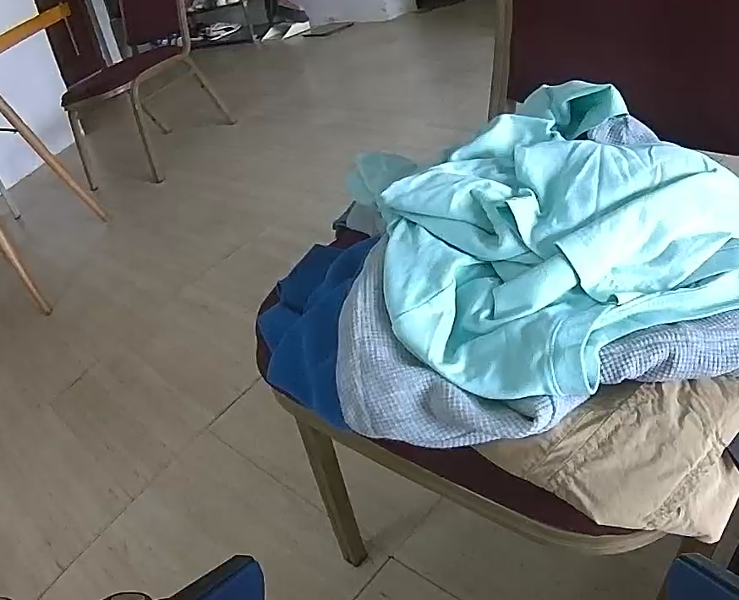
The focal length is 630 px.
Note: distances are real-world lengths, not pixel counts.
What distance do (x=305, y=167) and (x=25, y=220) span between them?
4.305ft

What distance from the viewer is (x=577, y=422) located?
0.316 m

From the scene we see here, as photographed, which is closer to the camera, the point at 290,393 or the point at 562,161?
the point at 562,161

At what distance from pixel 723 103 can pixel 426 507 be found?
631 millimetres

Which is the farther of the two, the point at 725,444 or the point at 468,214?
the point at 468,214

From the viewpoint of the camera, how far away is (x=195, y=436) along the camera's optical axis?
1.067m

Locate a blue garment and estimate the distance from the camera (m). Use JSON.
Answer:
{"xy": [308, 337], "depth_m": 0.433}

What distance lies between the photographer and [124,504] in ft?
3.216

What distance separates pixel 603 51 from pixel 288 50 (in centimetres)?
300.6

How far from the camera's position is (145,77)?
198.0 centimetres

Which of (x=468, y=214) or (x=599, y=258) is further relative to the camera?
(x=468, y=214)

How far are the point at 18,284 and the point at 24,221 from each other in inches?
24.33

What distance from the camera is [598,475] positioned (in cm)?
30.3

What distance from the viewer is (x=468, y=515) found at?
31.35 inches

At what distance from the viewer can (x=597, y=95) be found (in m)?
0.427

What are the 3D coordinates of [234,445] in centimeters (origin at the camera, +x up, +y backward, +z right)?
(-23.6, -102.1, -23.0)

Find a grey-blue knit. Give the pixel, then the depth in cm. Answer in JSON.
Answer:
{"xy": [435, 390], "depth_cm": 33.6}

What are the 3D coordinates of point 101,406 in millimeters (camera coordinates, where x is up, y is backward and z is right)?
(-198, -1208, -560)

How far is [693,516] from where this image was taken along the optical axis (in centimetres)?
29.6
